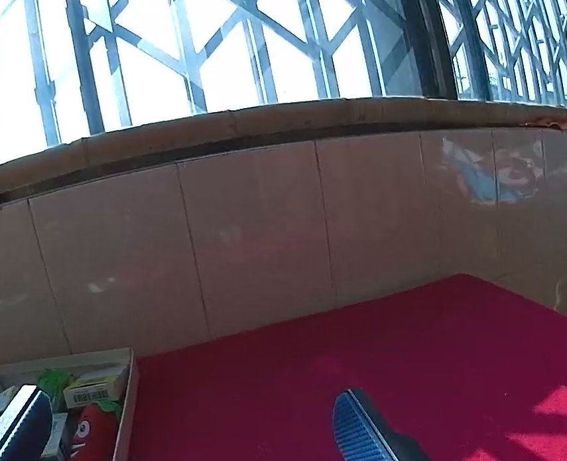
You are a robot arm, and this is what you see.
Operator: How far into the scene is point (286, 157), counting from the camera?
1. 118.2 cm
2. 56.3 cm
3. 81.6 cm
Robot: 2. 56.3 cm
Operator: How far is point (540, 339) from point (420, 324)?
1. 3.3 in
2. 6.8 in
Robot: 2. 6.8 in
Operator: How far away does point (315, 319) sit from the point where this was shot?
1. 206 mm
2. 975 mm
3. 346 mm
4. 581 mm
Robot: 4. 581 mm
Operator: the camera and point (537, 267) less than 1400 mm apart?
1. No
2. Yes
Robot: 2. Yes
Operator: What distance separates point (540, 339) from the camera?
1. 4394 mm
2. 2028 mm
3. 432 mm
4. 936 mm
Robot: 3. 432 mm
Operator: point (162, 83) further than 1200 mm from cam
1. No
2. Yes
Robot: 1. No
